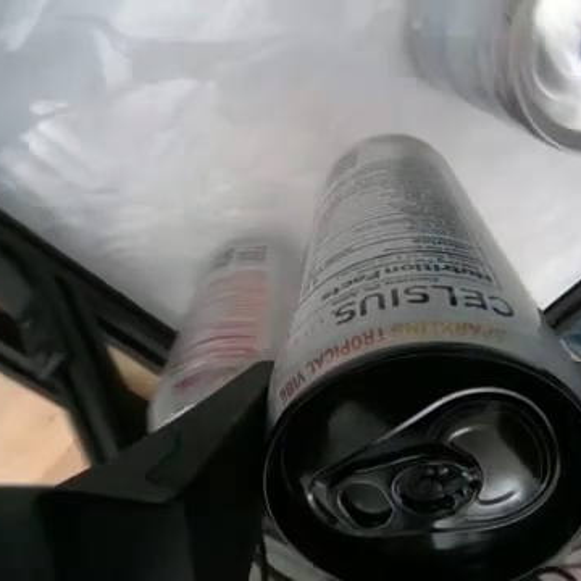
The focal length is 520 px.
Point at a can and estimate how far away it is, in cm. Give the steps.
Location: (433, 470)
Endpoints: (279, 356), (568, 359)
Apparent span = sqrt((568 - 279)**2 + (359 - 356)**2) = 289 px
Physical span ~ 4.8 cm
Distance = focal length * physical span / apparent span = 520 * 4.8 / 289 = 8.6 cm
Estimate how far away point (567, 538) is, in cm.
8.3
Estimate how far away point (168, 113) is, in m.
0.242
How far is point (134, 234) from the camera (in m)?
0.270
